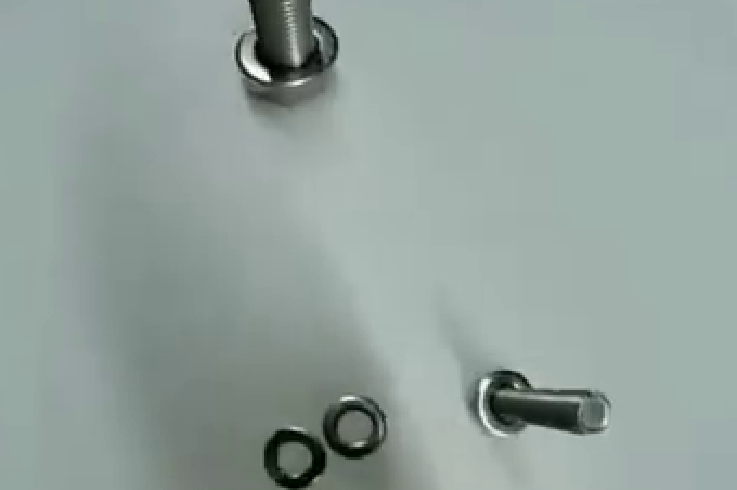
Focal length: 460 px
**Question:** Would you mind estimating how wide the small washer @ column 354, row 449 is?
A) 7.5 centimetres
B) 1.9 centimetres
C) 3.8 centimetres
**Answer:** B

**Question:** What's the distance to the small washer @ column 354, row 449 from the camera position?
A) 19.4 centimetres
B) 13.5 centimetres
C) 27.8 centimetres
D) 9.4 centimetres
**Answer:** B

